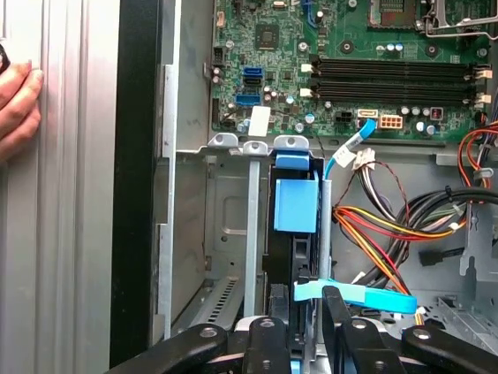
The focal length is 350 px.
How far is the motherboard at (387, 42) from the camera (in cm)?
30.8
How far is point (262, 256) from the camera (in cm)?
17.9
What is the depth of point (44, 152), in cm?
34.1
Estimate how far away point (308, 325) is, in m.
0.182
